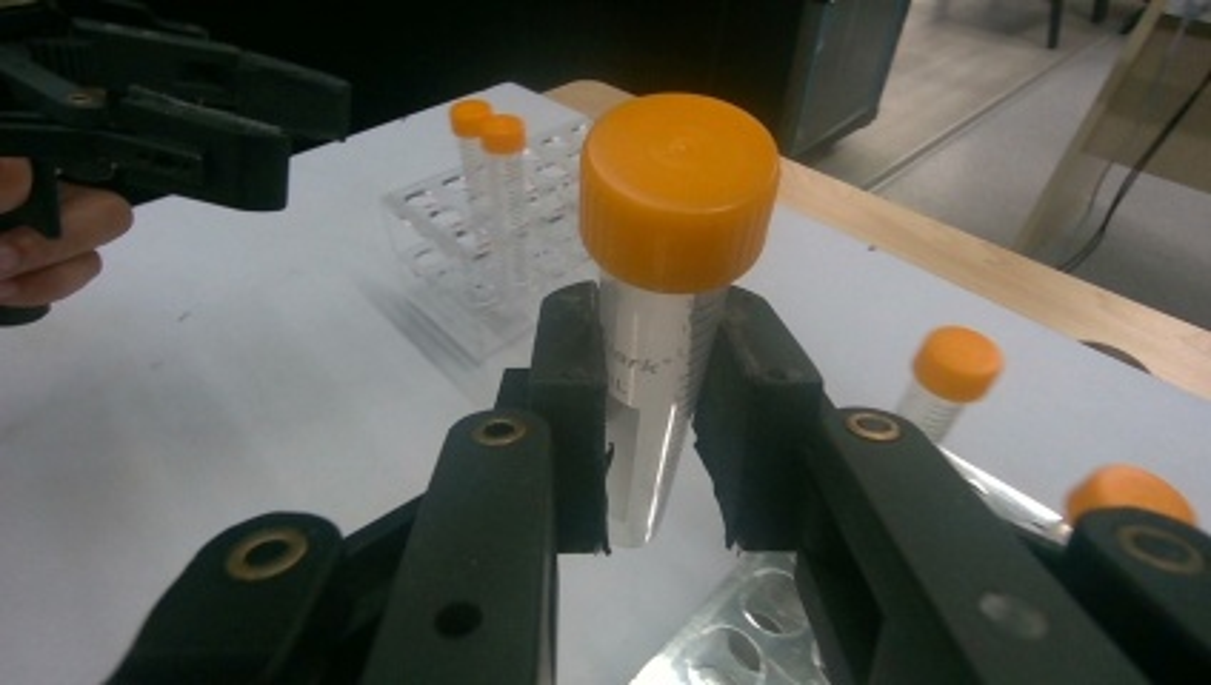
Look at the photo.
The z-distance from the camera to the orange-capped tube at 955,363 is 16.9 cm.
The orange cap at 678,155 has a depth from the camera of 6.5 cm.
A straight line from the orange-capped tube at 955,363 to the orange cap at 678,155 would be 13.9 cm long.
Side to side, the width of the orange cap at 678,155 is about 2.1 cm.
